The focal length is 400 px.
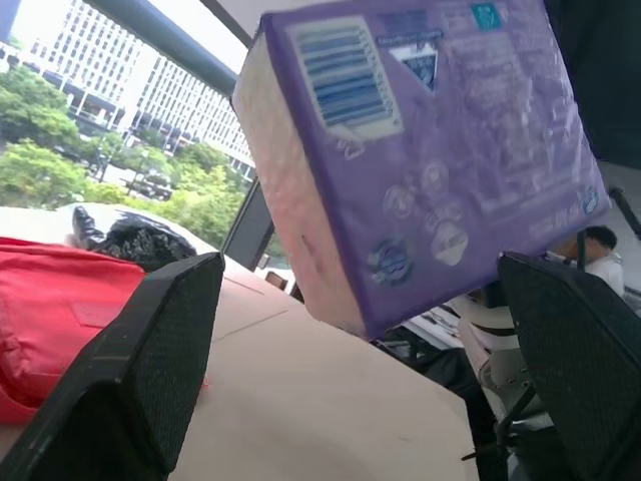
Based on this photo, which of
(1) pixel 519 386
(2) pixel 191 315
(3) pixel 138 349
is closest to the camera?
(3) pixel 138 349

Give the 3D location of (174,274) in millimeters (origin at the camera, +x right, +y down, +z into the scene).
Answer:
(-28, 6, 77)

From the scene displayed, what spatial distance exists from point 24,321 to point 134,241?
25.5 centimetres

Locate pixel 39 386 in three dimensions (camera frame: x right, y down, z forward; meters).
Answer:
(-0.203, 0.105, 0.283)

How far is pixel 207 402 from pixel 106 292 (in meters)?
0.176

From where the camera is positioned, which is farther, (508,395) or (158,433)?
(508,395)

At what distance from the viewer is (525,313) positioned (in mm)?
90

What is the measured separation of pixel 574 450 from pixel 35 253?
0.485m

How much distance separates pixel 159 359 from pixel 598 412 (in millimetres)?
73

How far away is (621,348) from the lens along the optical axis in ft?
0.198

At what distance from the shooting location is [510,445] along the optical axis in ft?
0.908

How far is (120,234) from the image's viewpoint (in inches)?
22.02

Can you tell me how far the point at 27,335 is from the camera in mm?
312

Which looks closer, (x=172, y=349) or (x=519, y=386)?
(x=172, y=349)

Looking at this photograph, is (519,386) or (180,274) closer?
(180,274)

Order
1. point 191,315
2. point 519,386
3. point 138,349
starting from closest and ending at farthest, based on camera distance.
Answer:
point 138,349 < point 191,315 < point 519,386

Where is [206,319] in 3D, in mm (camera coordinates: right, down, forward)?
(-26, 18, 92)

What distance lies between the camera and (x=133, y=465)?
61 mm

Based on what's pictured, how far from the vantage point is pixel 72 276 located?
0.431 meters

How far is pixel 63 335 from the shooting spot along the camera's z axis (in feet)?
1.104

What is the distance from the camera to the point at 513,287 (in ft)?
0.318

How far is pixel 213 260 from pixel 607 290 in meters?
0.083
